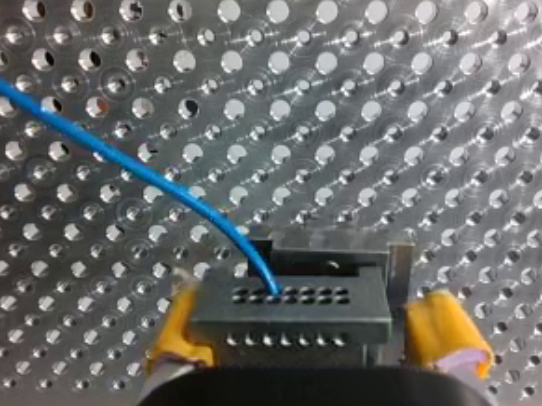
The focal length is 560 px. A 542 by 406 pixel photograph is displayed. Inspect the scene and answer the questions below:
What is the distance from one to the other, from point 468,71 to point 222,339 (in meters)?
0.168

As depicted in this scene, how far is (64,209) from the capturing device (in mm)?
273

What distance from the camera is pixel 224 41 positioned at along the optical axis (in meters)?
0.239

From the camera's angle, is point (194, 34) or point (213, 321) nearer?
point (213, 321)

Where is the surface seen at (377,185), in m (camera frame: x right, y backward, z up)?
(0.049, -0.255, 0.008)

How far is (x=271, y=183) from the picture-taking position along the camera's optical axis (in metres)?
0.259

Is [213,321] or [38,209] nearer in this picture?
[213,321]

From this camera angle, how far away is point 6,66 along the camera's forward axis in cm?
25.1

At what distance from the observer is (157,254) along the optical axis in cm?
27.7

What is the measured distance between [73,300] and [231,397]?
226mm

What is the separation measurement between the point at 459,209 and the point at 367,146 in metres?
0.053

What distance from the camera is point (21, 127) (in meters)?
0.260

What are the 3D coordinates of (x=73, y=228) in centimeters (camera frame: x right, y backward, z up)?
(-9.5, -27.8, -1.2)

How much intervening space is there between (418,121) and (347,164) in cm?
3.6

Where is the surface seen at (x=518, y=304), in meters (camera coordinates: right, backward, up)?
(0.123, -0.271, -0.050)

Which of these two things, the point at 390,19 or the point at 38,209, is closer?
the point at 390,19

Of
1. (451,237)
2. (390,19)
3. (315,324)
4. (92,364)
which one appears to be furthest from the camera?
(92,364)

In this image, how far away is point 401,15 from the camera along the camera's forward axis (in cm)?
22.9

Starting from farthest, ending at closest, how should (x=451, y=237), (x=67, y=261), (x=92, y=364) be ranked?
(x=92, y=364)
(x=67, y=261)
(x=451, y=237)

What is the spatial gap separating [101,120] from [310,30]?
0.100m

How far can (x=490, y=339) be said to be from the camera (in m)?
0.279

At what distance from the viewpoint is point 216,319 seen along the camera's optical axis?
125mm

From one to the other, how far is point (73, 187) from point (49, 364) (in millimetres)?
104
